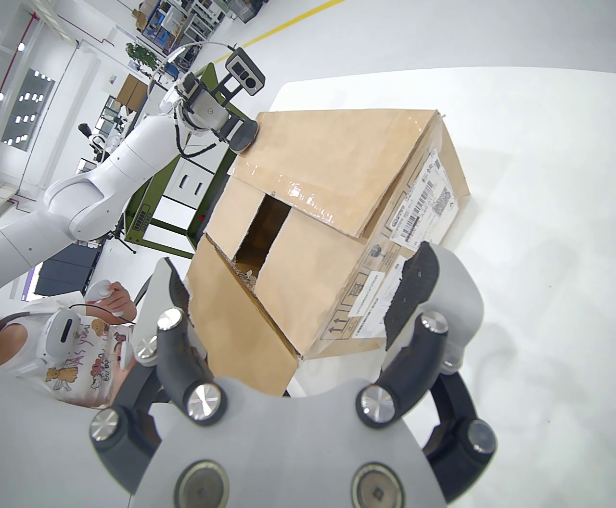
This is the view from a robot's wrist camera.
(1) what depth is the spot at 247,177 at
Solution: around 13.7 in
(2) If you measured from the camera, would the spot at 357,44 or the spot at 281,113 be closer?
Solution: the spot at 281,113
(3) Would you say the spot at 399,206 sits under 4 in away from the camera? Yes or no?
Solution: no
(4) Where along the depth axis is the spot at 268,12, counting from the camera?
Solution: around 114.2 in
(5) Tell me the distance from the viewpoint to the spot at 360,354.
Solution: around 13.0 in
